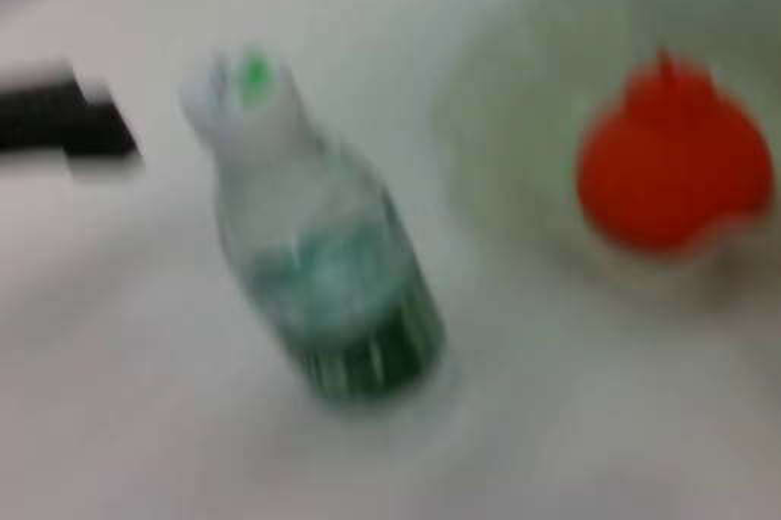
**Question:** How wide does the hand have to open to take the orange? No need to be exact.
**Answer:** The orange: about 3 inches.

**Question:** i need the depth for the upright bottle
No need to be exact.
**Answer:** Somewhere near 12 inches.

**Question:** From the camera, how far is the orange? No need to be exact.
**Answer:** Roughly 15 inches.

